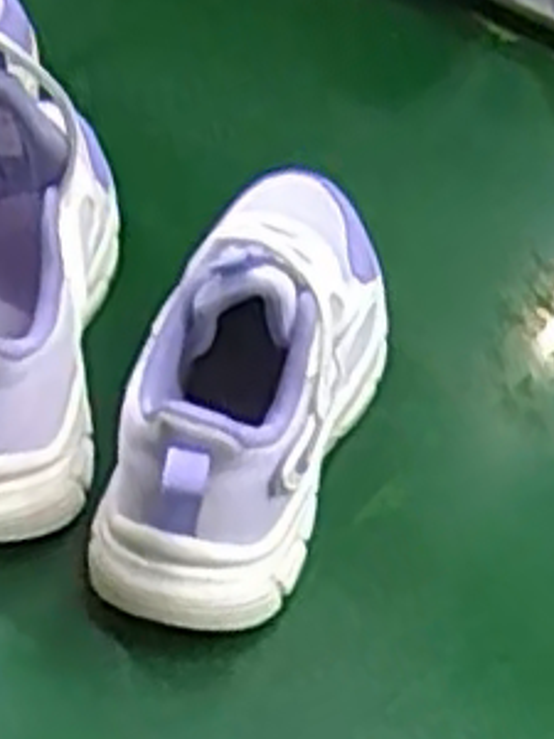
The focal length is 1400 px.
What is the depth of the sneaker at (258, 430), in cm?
58.6
